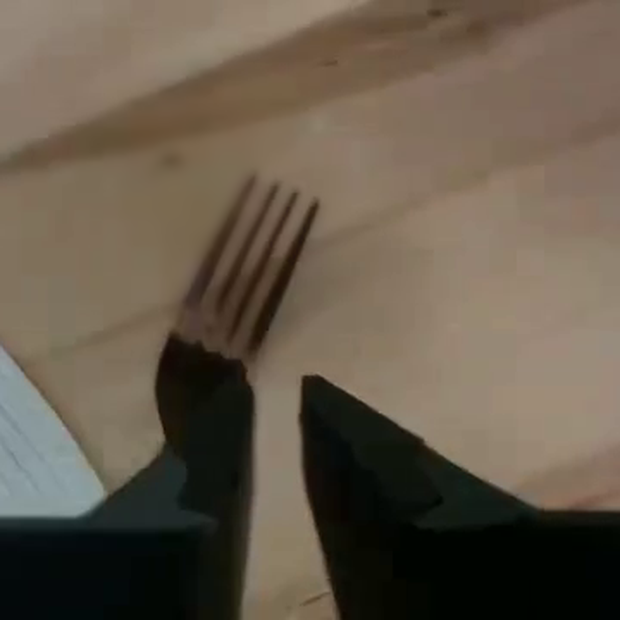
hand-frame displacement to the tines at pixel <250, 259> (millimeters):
8 to the left, 19 up, 36 forward
